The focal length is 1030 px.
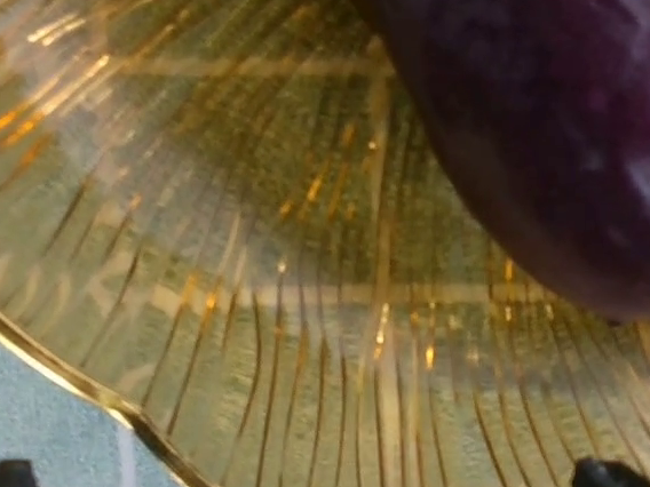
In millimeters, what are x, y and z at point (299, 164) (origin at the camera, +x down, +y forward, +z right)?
(-14, 179, -4)

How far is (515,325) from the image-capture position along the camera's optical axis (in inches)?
7.26

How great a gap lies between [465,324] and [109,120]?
7.1cm

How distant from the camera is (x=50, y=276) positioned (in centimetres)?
15.7

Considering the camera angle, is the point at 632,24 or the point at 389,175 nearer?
the point at 632,24

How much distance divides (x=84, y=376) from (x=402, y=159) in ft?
0.218

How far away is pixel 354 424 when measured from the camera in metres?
0.178

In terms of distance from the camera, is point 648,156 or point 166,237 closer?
point 648,156

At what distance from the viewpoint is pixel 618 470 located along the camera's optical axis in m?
0.112

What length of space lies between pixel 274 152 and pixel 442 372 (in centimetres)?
4.9

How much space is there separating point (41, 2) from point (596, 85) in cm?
8.8

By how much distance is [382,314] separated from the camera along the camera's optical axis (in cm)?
18.3

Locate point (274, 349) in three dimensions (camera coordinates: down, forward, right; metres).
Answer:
(0.019, 0.180, -0.009)

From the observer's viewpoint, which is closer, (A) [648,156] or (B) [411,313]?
(A) [648,156]

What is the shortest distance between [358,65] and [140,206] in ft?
0.145

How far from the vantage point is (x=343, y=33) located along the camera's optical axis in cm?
17.7

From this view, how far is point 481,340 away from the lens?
0.184 meters

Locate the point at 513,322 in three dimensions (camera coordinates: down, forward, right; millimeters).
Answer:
(14, 184, 33)

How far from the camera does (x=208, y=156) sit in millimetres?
177

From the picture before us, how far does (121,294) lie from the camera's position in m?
0.167
